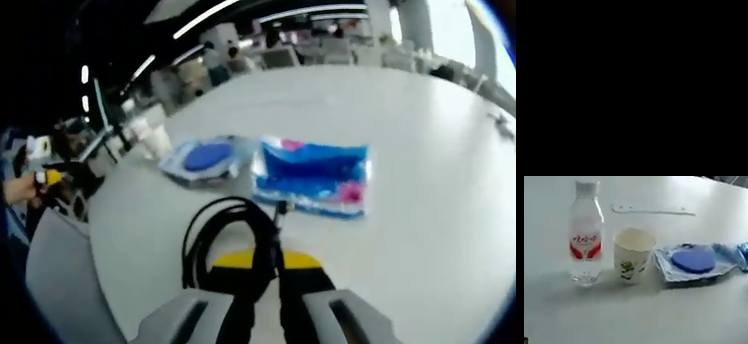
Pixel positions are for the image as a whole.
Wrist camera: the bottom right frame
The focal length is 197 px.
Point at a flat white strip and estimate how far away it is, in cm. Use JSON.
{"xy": [651, 209], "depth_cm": 63.3}
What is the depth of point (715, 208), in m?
0.772
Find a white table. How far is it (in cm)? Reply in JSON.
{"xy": [596, 333], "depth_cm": 26.3}
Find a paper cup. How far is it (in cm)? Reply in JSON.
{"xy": [633, 254], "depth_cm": 30.3}
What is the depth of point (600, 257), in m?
0.305
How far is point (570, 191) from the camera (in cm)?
66.9
